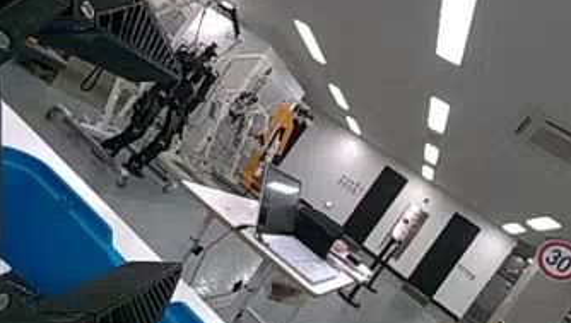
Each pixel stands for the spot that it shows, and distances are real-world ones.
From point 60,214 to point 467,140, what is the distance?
559.7cm

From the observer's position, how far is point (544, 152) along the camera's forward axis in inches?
154.21

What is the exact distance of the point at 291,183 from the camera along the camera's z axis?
4.700 feet

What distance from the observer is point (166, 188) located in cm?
356.0

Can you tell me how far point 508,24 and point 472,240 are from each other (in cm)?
640.2

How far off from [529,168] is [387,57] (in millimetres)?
2377

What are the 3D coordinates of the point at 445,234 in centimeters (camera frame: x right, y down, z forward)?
(354.4, 163.1, 794.9)

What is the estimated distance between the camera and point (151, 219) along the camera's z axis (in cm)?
280.2

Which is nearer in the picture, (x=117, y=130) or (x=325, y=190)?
(x=117, y=130)

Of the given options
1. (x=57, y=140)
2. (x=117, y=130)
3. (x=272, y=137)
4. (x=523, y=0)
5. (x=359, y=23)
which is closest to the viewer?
(x=523, y=0)

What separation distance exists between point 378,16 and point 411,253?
567.7cm

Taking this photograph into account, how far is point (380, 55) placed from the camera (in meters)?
4.62

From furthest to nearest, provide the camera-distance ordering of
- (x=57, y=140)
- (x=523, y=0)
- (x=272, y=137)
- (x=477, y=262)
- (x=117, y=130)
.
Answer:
(x=477, y=262) → (x=272, y=137) → (x=117, y=130) → (x=57, y=140) → (x=523, y=0)

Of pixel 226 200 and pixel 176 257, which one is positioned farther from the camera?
pixel 176 257

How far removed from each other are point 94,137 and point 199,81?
3.539ft

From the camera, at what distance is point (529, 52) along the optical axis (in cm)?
282.4

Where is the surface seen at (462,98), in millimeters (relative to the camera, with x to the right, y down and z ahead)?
(2070, -742, 4209)

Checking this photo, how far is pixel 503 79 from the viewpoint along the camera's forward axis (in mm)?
3357

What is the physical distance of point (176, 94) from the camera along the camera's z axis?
10.959 ft

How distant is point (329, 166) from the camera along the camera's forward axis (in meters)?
8.18

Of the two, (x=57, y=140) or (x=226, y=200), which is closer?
(x=226, y=200)

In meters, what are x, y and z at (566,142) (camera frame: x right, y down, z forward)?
(2.793, -0.189, 3.475)

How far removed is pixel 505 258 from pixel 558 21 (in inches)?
275.76
